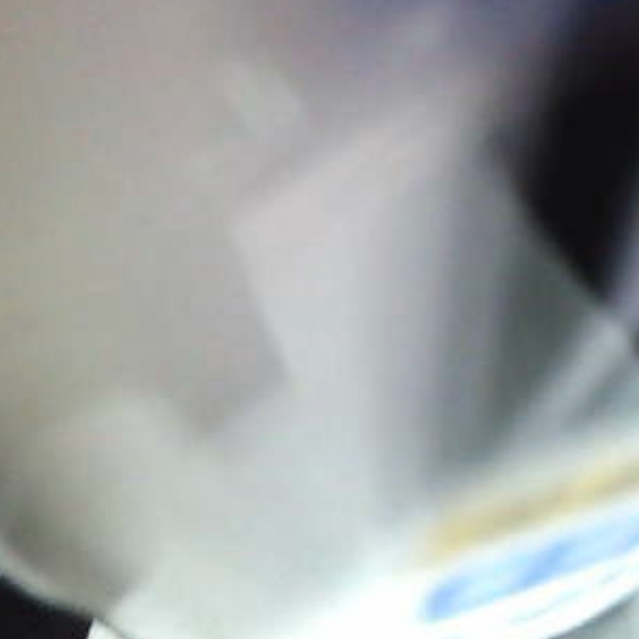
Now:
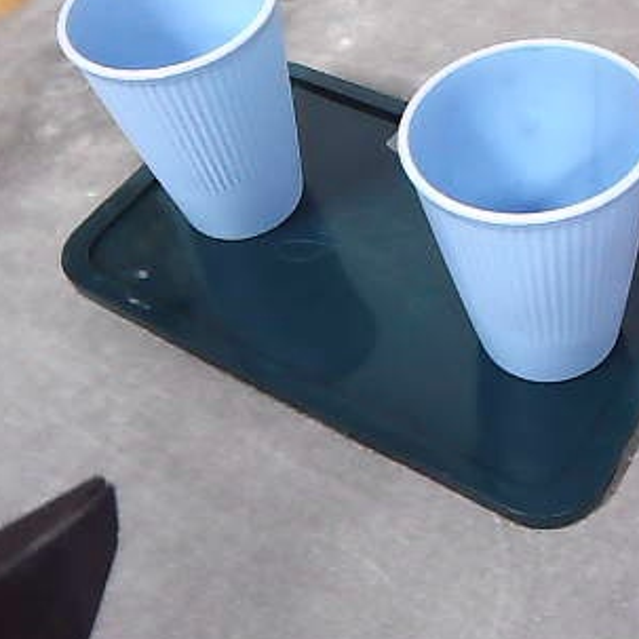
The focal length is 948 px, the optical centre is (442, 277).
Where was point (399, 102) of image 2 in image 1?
out of view
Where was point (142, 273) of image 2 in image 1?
out of view
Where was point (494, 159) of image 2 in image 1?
out of view
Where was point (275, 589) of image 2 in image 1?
out of view
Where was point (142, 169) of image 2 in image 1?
out of view
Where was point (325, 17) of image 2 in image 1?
out of view
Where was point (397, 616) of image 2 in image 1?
out of view
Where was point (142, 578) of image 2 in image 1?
out of view
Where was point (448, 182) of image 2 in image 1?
out of view
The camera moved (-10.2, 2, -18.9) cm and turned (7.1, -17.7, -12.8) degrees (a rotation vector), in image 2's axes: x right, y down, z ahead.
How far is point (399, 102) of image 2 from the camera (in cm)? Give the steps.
Match in image 1: out of view, so can't triangulate
Depth by eye ≈ 46.4 cm
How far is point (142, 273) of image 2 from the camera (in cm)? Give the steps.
Match in image 1: out of view, so can't triangulate
Depth by eye ≈ 41.6 cm
